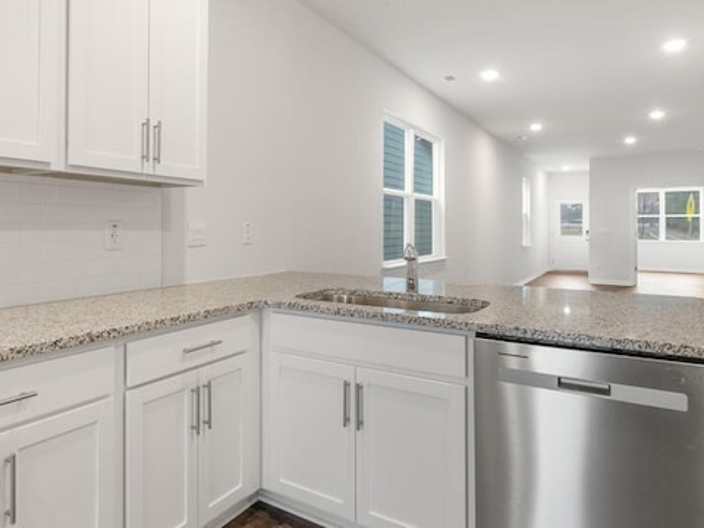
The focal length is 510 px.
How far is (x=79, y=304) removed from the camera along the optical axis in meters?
1.78

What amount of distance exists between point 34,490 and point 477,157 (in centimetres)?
681

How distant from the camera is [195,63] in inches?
81.1

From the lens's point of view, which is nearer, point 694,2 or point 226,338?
point 226,338

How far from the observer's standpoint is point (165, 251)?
2.33m

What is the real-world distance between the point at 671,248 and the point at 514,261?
6.05 meters

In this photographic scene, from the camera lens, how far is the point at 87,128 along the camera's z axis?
164 centimetres

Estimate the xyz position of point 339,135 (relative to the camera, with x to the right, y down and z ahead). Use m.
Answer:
(-0.10, -0.94, 3.78)

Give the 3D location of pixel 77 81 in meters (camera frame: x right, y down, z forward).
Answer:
(-0.90, -0.60, 1.60)

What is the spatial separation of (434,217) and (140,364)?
4653 millimetres

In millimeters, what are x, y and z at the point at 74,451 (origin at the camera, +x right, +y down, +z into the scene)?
(-738, 497, 1304)

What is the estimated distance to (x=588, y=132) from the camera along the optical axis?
808 cm

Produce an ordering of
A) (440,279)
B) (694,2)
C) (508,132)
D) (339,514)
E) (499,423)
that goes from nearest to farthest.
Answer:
(499,423) → (339,514) → (694,2) → (440,279) → (508,132)

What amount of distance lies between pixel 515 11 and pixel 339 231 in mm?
1922

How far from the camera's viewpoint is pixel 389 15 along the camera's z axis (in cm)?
360

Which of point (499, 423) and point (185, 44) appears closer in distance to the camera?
point (499, 423)

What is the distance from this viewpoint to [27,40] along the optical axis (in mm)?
1458

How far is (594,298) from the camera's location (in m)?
2.07

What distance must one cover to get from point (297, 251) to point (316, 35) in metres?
1.50

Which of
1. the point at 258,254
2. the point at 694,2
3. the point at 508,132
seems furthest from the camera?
the point at 508,132

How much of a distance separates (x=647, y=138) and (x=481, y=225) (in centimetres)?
363

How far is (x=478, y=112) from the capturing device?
6.50 m

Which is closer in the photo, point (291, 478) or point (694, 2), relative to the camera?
point (291, 478)
